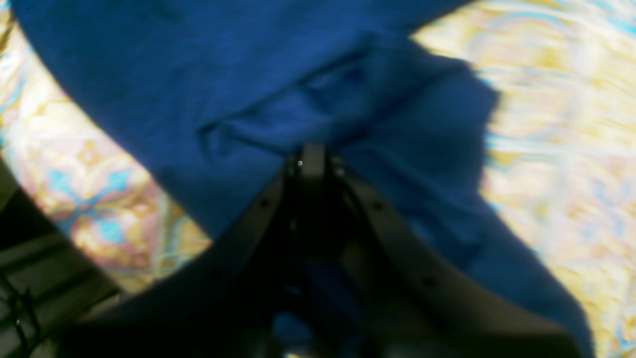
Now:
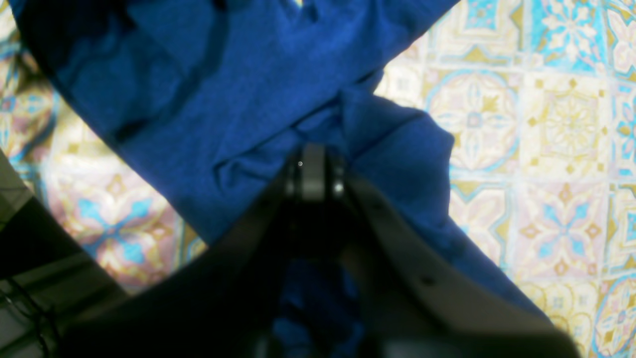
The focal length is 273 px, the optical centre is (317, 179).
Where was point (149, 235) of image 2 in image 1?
[130, 212]
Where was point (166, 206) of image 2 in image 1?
[147, 178]
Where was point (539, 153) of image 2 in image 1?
[593, 119]
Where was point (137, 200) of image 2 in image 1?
[113, 171]
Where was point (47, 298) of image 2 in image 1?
[23, 281]
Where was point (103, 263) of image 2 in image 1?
[79, 243]
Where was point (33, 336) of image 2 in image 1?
[9, 322]
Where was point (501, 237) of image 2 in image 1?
[539, 217]
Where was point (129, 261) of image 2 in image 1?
[108, 241]
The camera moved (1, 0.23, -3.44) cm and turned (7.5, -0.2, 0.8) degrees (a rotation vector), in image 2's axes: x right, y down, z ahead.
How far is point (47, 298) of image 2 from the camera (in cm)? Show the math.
Match in image 1: (23, 281)
Lens distortion: too large to triangulate
Depth ≈ 20.0 cm
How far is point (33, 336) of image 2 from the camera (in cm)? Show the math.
Match in image 1: (9, 322)
Lens distortion: too large to triangulate
Depth ≈ 18.3 cm
